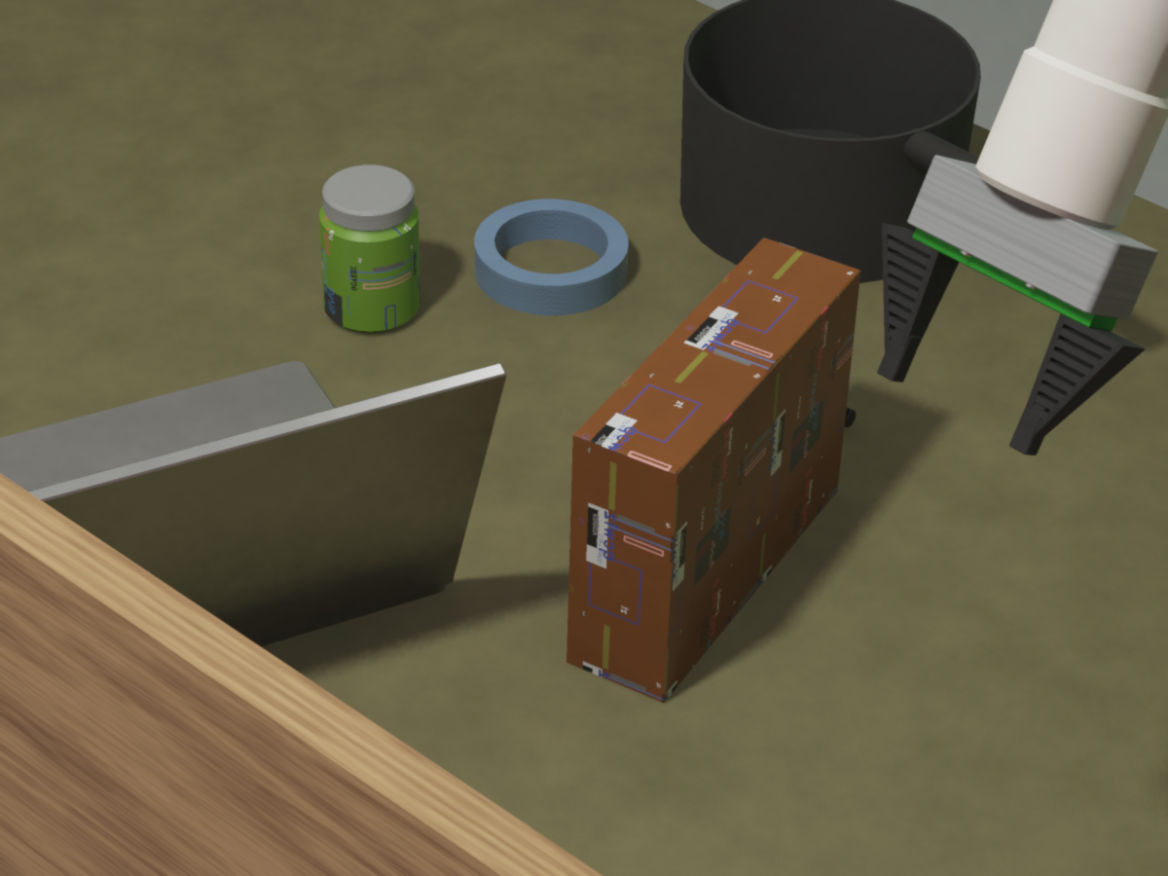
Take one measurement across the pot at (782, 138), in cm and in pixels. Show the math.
True span: about 19.3 cm
Edge pixels: (681, 136), (969, 143)
Span in the image = sqrt((969 - 681)^2 + (143 - 136)^2) = 288 px
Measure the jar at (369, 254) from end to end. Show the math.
True span: about 10.8 cm
Edge pixels: (366, 164), (373, 332)
Span in the image = sqrt((373 - 366)^2 + (332 - 164)^2) = 168 px
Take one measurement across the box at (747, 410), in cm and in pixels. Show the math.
True span: about 26.4 cm
Edge pixels: (567, 631), (860, 273)
Span in the image = sqrt((860 - 567)^2 + (631 - 273)^2) = 463 px
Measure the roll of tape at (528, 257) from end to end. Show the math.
True span: about 10.1 cm
Edge pixels: (474, 257), (627, 257)
Span in the image = 627 - 474 = 153 px
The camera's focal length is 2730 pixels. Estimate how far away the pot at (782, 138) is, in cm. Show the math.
Depth = focal length * true span / span in the image = 2730 * 19.3 / 288 = 182.9 cm
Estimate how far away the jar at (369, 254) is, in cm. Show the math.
Depth = focal length * true span / span in the image = 2730 * 10.8 / 168 = 175.5 cm
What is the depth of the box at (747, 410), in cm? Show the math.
Depth = focal length * true span / span in the image = 2730 * 26.4 / 463 = 155.7 cm
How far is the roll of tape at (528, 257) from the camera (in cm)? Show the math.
Depth = focal length * true span / span in the image = 2730 * 10.1 / 153 = 180.2 cm
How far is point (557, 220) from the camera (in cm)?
185.9
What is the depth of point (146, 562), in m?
1.407
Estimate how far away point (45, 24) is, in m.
2.080
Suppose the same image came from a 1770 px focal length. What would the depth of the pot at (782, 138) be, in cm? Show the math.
Depth = focal length * true span / span in the image = 1770 * 19.3 / 288 = 118.6 cm
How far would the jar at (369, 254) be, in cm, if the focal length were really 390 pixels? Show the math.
Depth = focal length * true span / span in the image = 390 * 10.8 / 168 = 25.1 cm
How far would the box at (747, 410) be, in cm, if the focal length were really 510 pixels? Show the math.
Depth = focal length * true span / span in the image = 510 * 26.4 / 463 = 29.1 cm
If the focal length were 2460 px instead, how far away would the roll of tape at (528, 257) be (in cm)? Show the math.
Depth = focal length * true span / span in the image = 2460 * 10.1 / 153 = 162.4 cm
